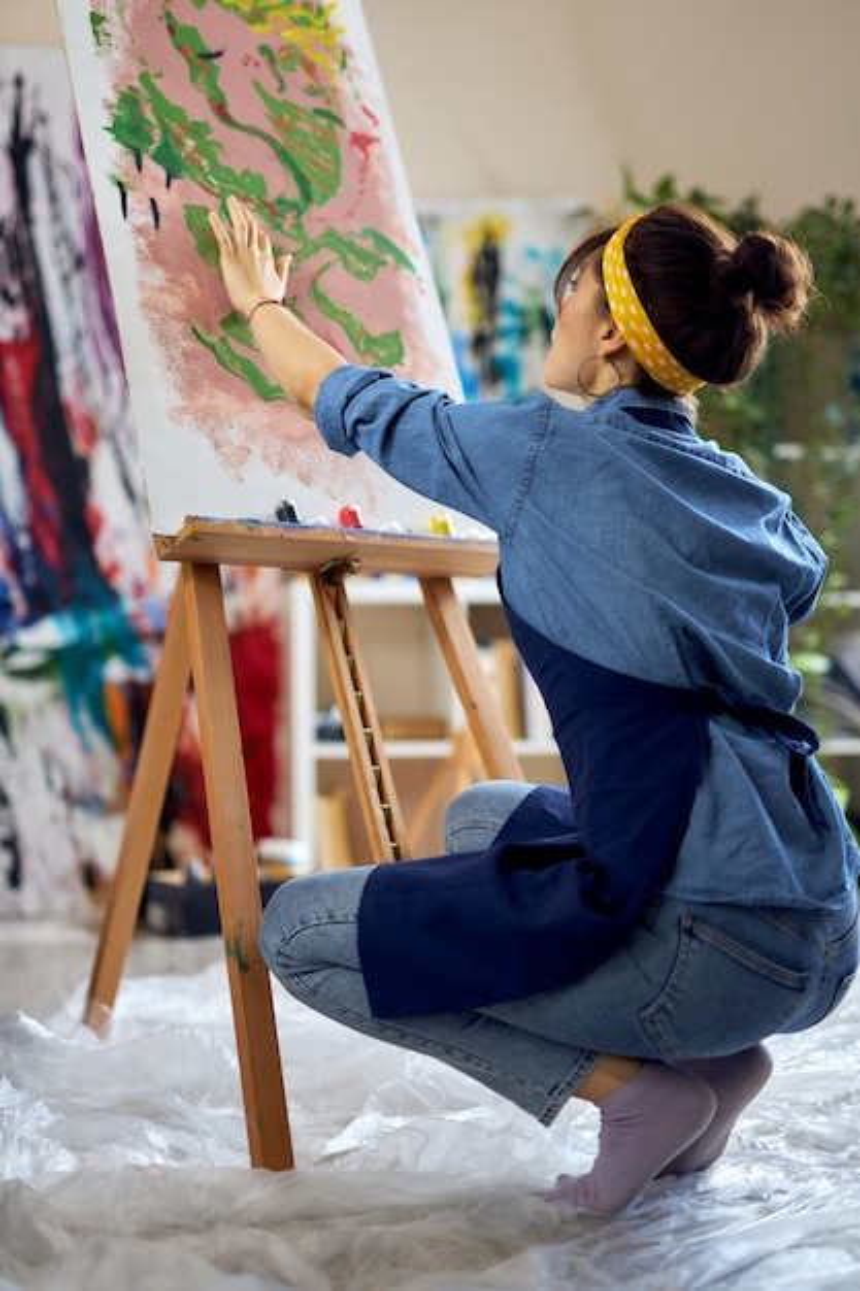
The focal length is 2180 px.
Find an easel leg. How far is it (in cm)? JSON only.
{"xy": [236, 871], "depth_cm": 278.8}
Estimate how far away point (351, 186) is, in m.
3.398
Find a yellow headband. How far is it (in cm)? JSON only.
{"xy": [640, 318], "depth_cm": 254.0}
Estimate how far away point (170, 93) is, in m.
3.249
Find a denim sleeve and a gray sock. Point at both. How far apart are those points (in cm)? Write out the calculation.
Denim sleeve: at (434, 440), depth ≈ 255.5 cm
Gray sock: at (640, 1137), depth ≈ 251.6 cm
Difference across the image ≈ 84.2 cm
Depth difference = 255.5 - 251.6 = 3.9 cm
Distance = √(difference across the image² + depth difference²) = √(84.2² + 3.9²) = 84.3 cm
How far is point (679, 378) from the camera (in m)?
2.565
